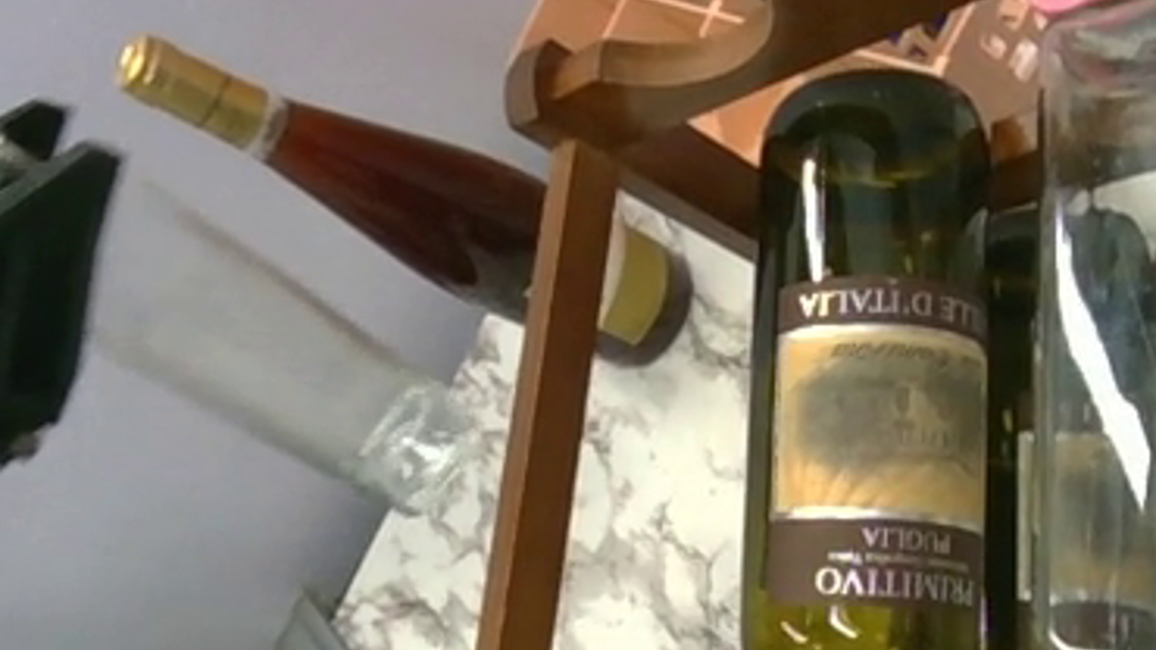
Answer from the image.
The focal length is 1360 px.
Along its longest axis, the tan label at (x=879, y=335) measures 10 centimeters.
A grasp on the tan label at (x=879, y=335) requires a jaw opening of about 6 centimeters.
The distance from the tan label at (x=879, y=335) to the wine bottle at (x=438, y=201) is 32 centimeters.
